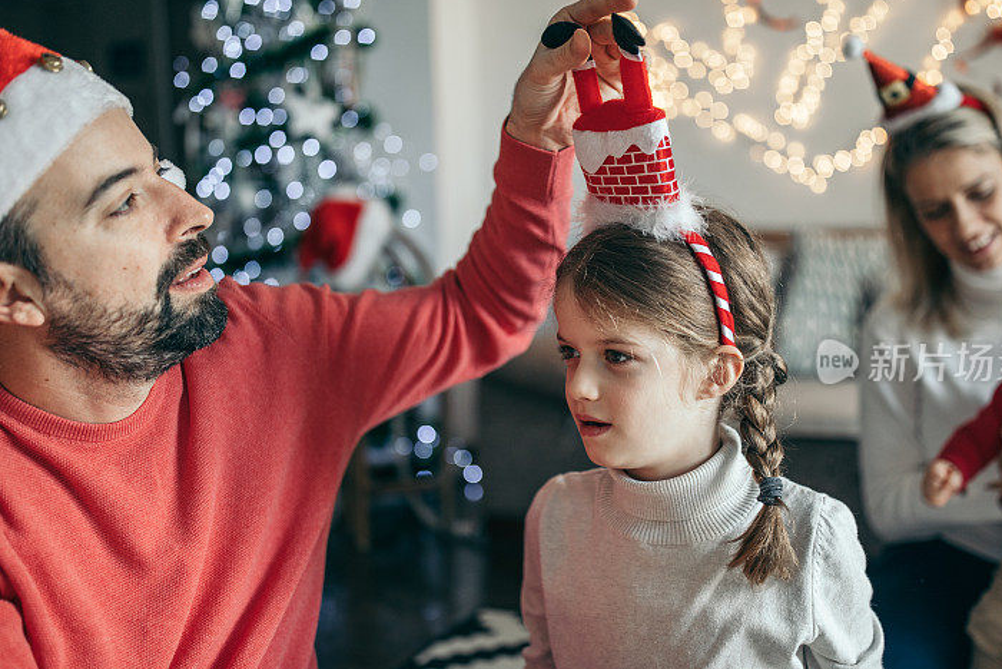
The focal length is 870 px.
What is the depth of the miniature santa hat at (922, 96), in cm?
87.4
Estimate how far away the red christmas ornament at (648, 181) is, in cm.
77.5
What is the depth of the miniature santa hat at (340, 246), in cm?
273.2
